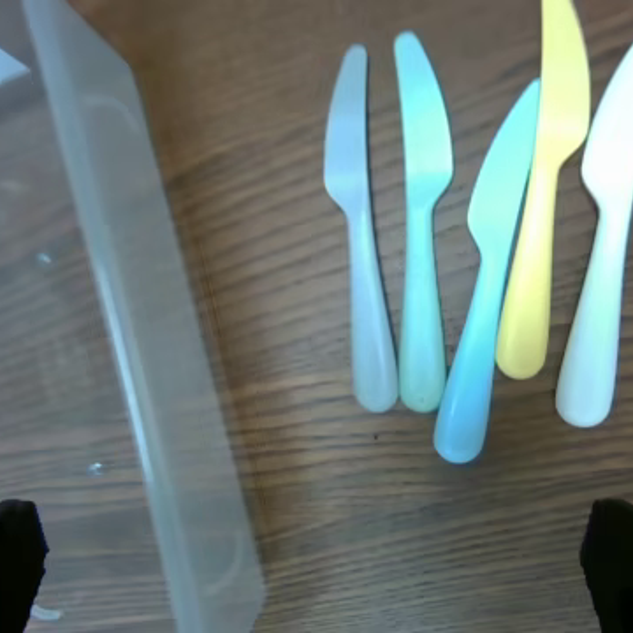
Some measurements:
Prompt: If a tool must reach the yellow knife at column 563, row 108 from the side facing the whitish knife at column 343, row 152, is that left or right, from the camera's view?
Response: Left.

Prompt: In a mirrored copy of this image, which would be further left, the whitish knife at column 343, row 152 or the yellow knife at column 563, row 108?
Response: The yellow knife.

